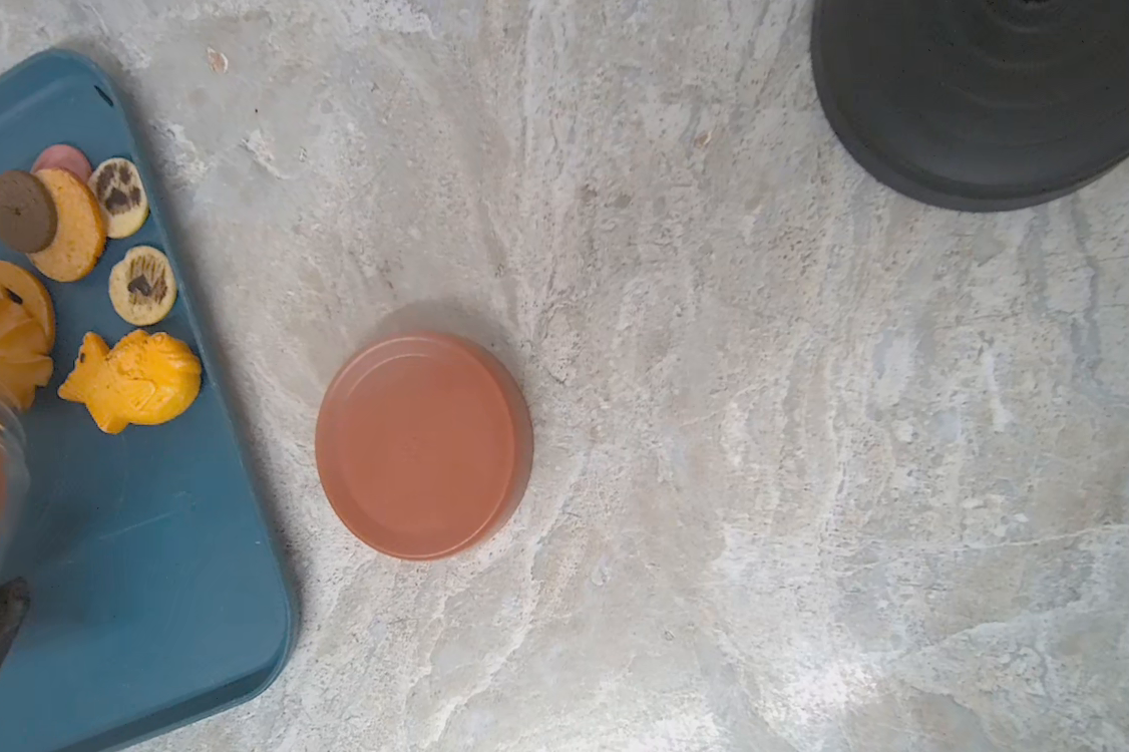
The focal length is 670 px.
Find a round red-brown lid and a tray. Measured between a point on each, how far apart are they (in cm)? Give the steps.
Round red-brown lid: at (424, 444), depth ~ 25.7 cm
Tray: at (148, 572), depth ~ 30.0 cm
Gap across the image ~ 13.8 cm
Depth gap = 30.0 - 25.7 = 4.3 cm
Distance = sqrt(gap across the image**2 + depth gap**2) = sqrt(13.8**2 + 4.3**2) = 14.5 cm
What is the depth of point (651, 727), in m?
0.260
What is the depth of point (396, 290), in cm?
27.2
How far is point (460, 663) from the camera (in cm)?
27.5
